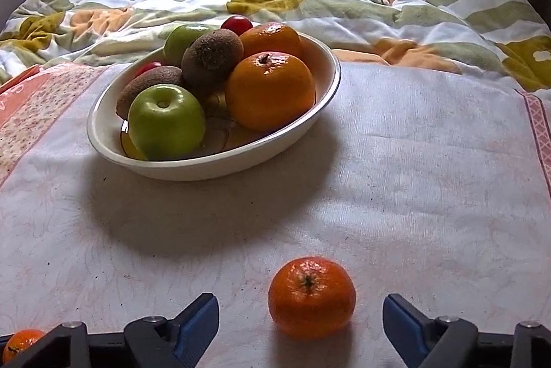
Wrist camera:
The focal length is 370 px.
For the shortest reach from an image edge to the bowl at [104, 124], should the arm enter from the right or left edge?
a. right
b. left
b.
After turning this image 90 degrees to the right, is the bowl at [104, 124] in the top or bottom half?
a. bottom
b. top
b.
